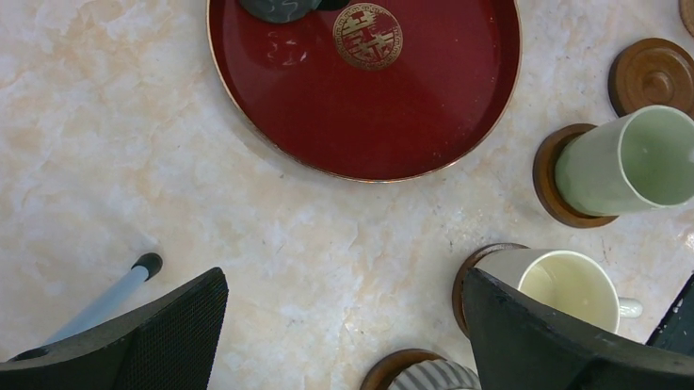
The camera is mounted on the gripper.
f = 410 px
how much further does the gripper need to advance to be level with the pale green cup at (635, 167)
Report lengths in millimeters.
211 millimeters

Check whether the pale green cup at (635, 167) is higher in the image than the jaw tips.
Yes

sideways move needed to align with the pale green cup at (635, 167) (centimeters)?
Right: 27.9 centimeters

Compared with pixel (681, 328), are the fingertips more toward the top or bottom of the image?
Top

